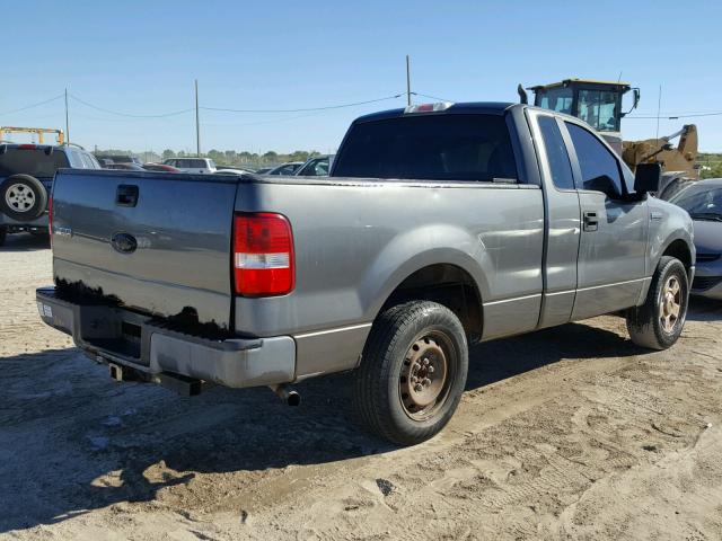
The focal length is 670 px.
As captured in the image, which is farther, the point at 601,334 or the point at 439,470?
the point at 601,334

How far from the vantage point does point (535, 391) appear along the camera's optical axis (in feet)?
16.1

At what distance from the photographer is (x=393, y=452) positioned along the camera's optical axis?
3.80 m

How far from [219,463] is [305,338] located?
987mm

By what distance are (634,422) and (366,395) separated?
1.89m

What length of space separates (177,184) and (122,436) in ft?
5.35

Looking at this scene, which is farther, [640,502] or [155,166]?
[155,166]

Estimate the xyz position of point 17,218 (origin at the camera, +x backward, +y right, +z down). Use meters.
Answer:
(-10.91, -5.62, -0.86)

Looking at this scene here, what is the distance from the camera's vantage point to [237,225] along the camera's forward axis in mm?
2990

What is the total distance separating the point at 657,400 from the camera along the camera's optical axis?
186 inches

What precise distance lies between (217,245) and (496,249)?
1.82 m

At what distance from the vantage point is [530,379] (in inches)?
205

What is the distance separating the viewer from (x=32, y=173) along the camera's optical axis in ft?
39.0

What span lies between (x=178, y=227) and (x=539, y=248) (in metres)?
2.39

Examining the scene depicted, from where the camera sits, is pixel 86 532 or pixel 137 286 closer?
pixel 86 532

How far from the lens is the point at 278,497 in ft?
10.7

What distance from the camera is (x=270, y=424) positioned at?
13.6 ft

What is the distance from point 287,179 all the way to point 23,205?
375 inches

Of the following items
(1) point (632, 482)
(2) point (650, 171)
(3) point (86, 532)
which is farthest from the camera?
(2) point (650, 171)

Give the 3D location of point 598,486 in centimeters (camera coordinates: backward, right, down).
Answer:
(-342, 122, 111)

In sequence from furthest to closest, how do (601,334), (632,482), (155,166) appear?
(155,166), (601,334), (632,482)

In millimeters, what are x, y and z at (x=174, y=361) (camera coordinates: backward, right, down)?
(-3186, -892, 434)

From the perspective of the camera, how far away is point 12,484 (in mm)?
3332
